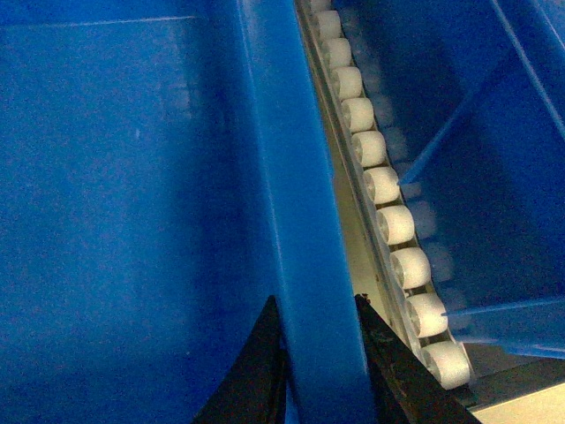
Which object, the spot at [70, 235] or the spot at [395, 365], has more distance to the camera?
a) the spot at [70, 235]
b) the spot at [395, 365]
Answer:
a) the spot at [70, 235]
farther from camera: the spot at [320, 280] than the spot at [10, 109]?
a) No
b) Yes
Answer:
a) No
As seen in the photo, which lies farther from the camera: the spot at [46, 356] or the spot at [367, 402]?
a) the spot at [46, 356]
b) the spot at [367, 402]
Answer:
a) the spot at [46, 356]
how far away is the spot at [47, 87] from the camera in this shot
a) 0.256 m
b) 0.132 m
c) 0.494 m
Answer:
a) 0.256 m
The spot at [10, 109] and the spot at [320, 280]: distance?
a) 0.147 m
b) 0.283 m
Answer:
b) 0.283 m
